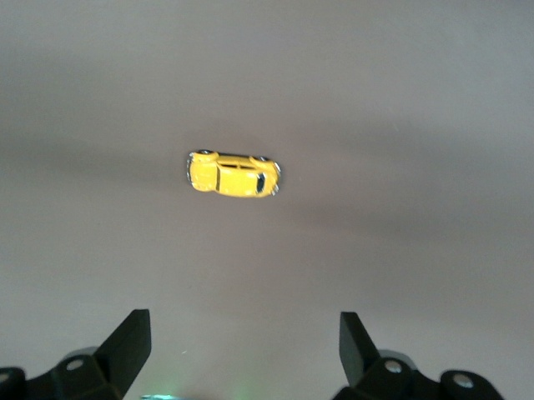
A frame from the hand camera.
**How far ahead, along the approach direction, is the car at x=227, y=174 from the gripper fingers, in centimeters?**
20.7cm

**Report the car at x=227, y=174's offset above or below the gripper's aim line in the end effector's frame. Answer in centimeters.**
6.6cm up

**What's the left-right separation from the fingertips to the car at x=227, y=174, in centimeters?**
3.4cm left

